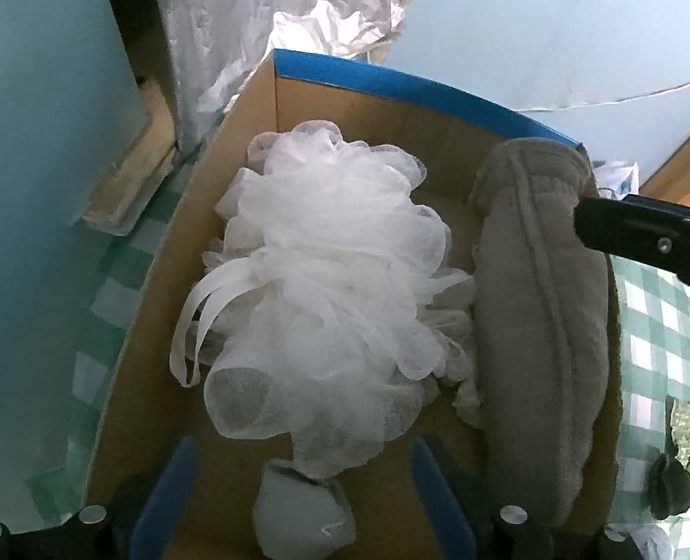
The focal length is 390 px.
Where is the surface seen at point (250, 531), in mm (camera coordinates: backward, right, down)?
(-186, -53, 149)

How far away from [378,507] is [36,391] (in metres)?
0.251

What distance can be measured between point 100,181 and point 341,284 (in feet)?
0.705

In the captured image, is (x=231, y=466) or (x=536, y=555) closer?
(x=536, y=555)

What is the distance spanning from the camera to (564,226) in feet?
0.589

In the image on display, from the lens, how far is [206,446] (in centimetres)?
20.9

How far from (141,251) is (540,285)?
0.268 meters

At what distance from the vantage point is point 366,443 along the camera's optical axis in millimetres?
171

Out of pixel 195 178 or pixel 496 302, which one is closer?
pixel 195 178

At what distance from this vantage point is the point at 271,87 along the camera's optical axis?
235mm

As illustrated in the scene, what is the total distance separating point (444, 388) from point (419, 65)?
4.029ft

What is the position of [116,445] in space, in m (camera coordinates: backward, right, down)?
(-0.125, -0.093, 0.066)

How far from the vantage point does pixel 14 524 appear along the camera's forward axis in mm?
166

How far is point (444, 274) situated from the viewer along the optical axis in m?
0.186

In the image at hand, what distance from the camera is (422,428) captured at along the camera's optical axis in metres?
0.230

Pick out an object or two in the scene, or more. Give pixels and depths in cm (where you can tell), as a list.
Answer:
- cardboard box [129, 391]: 13.4 cm
- white mesh bath puff [323, 304]
- grey fleece mitten [541, 342]: 16.8 cm

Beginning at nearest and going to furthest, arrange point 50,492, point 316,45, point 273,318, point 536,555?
point 536,555 < point 273,318 < point 50,492 < point 316,45

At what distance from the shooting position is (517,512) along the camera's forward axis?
0.070 metres
